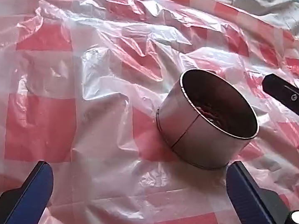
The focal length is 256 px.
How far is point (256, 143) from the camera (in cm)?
29.2
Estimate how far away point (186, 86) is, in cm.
26.5
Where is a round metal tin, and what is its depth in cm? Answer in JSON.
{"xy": [206, 123], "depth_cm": 21.3}
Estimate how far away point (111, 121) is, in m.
0.22
